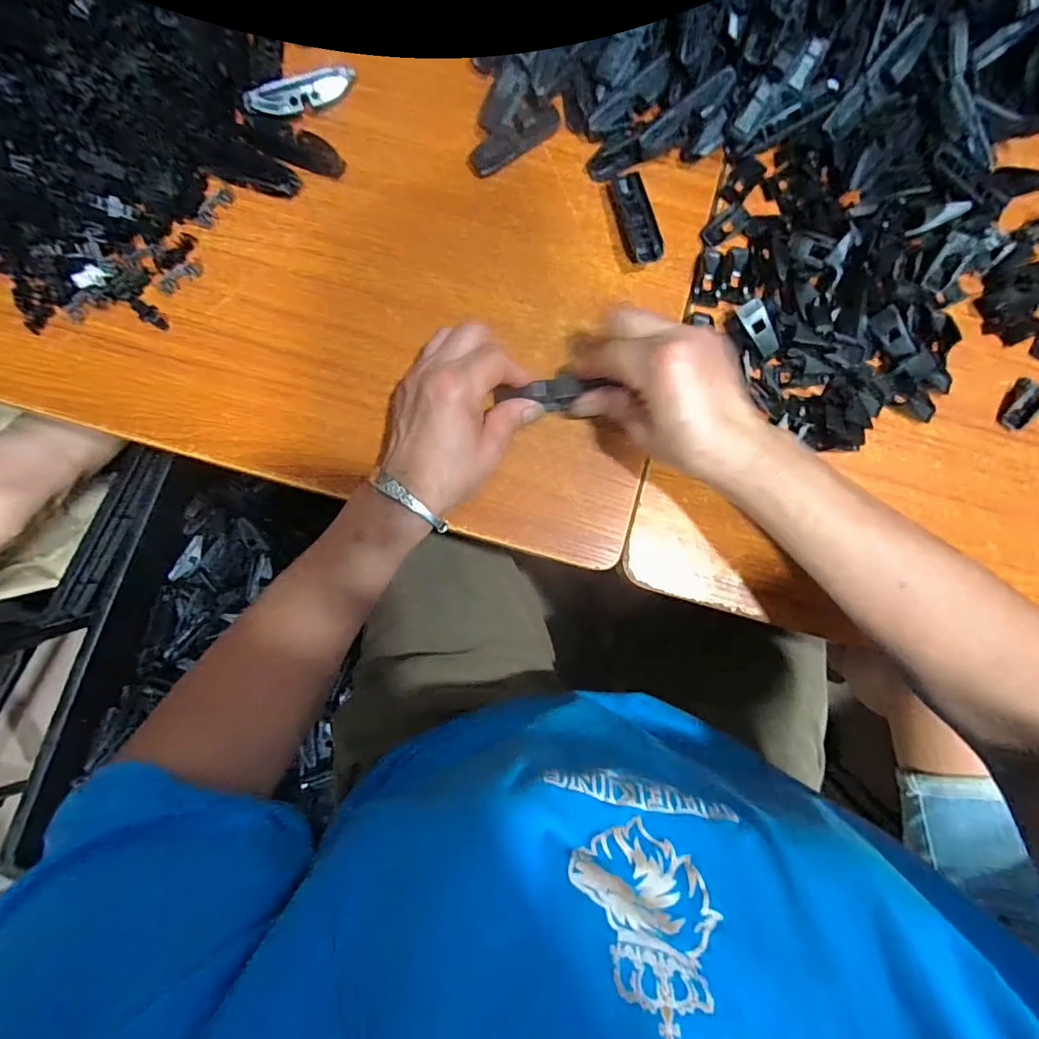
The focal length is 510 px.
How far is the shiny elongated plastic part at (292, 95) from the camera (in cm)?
37.7
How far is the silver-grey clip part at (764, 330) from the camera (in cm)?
35.9
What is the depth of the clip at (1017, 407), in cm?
37.2
